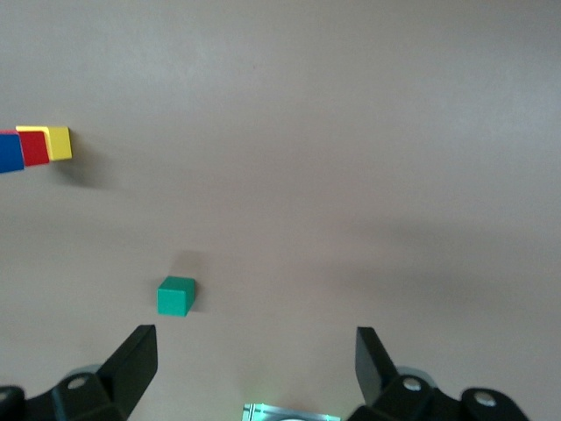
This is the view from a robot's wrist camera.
So how far away from us is pixel 495,364 in this picture in millimeters? Reply in plain English.
Looking through the camera, pixel 495,364 is about 631 mm away.
How far is pixel 119,76 from where the picture was taken in millimeters? Reply in plain English.
The picture puts pixel 119,76 at a depth of 527 mm.
Now determine: pixel 473,382 or pixel 280,37, which is farther from the camera? Reply in plain English.
Between pixel 473,382 and pixel 280,37, the greater distance from the camera belongs to pixel 473,382.
What is the distance between the camera and pixel 543,375 in millimeters? Reply in plain English.
From the lens, pixel 543,375 is about 633 mm away.
depth from camera for pixel 276,239
Give it in millimeters. Reply in plain English.
Looking through the camera, pixel 276,239 is about 586 mm away.
300 mm — is pixel 89,136 closer than that to the camera? True or false?
False
What is the true 3D distance from pixel 495,364 to pixel 280,37 in millimeters? Reply in plain English.
A string stretched from pixel 495,364 to pixel 280,37 would measure 692 mm.
How much is the distance from pixel 543,375 to pixel 119,76 in millimeters? Reply in plain English.
Measured point to point, pixel 543,375 and pixel 119,76 are 915 mm apart.
